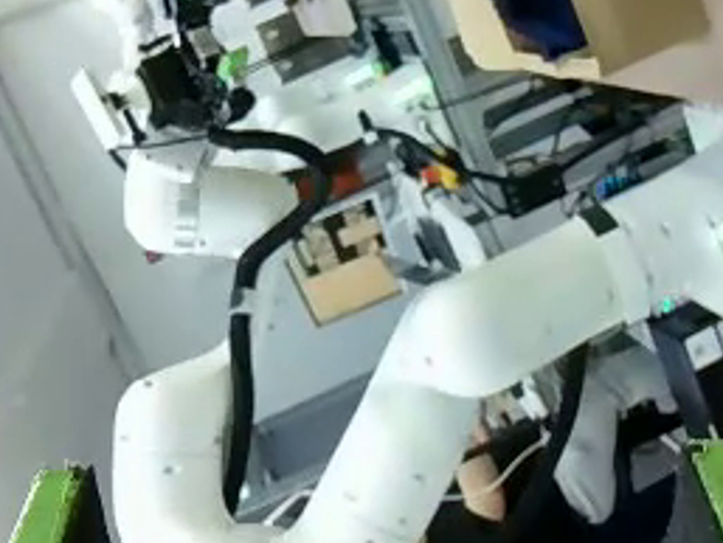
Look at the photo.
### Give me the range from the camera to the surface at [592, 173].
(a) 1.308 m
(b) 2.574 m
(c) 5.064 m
b

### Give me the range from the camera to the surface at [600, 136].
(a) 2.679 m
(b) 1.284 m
a

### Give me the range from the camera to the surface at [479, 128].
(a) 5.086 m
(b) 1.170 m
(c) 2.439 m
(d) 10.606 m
c

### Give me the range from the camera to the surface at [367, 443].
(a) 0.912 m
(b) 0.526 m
a

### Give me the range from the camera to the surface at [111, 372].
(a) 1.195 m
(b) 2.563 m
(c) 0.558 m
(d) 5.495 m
d

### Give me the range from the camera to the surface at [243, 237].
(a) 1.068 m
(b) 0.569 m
a

